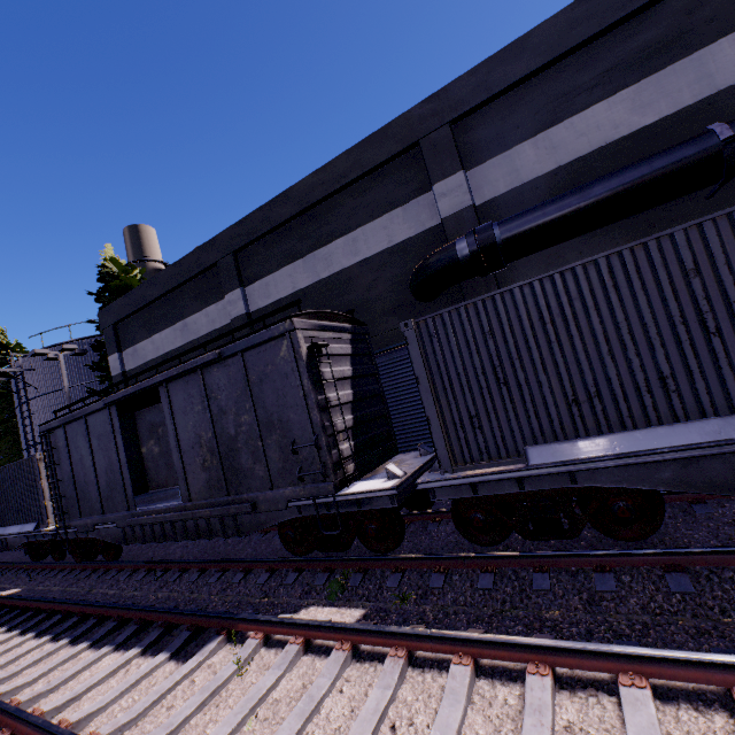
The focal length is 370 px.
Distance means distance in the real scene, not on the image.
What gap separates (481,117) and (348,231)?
492cm

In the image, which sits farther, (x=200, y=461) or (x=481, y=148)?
(x=481, y=148)

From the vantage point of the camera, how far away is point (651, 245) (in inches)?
185

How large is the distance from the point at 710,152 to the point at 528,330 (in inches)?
214

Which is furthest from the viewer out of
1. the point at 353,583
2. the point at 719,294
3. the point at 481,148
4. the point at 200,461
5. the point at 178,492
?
the point at 178,492

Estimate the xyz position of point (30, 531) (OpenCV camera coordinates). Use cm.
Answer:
(-1224, 594, 1334)

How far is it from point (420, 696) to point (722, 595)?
11.5 feet

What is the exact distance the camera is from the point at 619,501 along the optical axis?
16.3 ft

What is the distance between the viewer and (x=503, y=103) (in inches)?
387

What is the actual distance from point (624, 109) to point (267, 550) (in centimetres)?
1366

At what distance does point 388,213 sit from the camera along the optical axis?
37.8 feet

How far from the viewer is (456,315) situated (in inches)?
234

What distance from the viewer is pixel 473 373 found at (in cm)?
586

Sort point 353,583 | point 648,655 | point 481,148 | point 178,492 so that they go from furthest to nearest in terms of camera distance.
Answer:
1. point 178,492
2. point 481,148
3. point 353,583
4. point 648,655

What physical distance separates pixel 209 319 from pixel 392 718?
14.9m

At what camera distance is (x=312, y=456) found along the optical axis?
6.95 metres

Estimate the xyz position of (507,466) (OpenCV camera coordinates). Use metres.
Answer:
(2.13, 1.52, 5.61)

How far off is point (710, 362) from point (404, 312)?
304 inches

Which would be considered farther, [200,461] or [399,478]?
[200,461]

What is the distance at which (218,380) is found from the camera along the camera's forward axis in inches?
318

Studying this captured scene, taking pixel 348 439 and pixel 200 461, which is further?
pixel 200 461

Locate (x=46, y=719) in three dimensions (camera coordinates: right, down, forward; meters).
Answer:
(-3.82, 4.19, 4.38)

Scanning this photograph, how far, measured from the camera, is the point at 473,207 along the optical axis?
33.2ft
